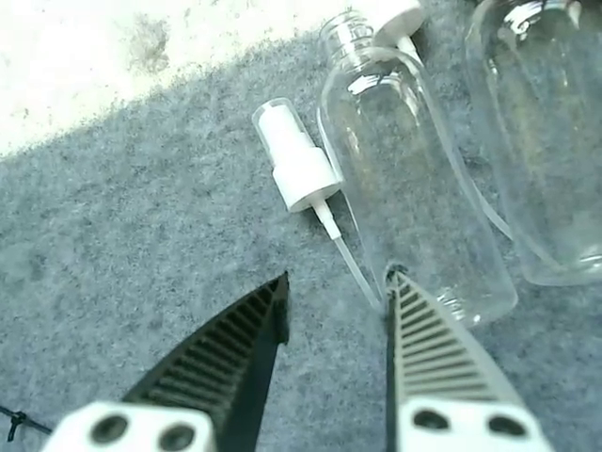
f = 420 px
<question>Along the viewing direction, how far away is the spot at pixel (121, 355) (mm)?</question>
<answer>193 mm.</answer>
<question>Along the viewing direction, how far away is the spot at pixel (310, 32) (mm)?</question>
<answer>176 mm.</answer>
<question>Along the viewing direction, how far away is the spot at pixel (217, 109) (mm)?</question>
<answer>185 mm.</answer>
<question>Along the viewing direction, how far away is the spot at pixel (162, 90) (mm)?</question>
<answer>191 mm.</answer>
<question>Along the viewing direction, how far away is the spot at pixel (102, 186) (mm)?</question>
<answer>197 mm.</answer>
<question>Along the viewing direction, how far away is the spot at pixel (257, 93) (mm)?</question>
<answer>181 mm.</answer>
